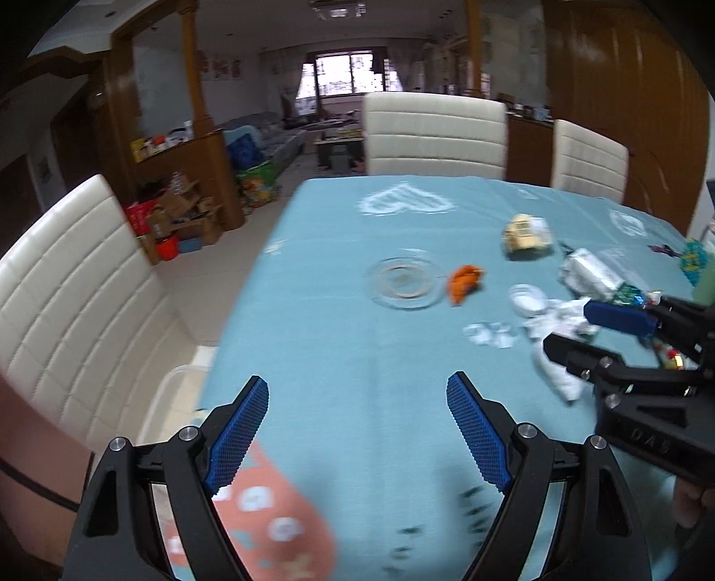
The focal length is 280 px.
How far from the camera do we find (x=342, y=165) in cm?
290.2

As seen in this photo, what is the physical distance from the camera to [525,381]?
19.2cm

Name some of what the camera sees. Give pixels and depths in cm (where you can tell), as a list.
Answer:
- clear blister pack (489, 333)
- yellow crumpled bag (525, 233): 30.2 cm
- glass coaster (404, 284)
- orange wrapper (464, 281): 26.3 cm
- clear bin (174, 384)

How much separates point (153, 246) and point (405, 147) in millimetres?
2171

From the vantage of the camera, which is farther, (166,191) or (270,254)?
(166,191)

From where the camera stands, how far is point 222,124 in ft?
9.706

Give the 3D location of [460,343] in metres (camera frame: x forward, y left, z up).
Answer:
(0.228, -0.090, -0.035)

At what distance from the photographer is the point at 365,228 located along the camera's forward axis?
382mm

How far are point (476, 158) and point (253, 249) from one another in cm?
162.3

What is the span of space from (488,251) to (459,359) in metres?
0.183

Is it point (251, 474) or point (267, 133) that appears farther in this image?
point (267, 133)

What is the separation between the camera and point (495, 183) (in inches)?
20.54

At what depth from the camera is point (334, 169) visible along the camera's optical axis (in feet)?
9.646

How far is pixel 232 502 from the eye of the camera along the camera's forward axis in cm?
13.7

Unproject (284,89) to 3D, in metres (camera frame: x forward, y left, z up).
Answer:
(4.209, 1.502, 4.373)

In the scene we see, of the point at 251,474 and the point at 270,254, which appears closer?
the point at 251,474

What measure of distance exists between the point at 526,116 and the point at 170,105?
299.2 centimetres

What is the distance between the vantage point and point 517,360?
0.682 feet
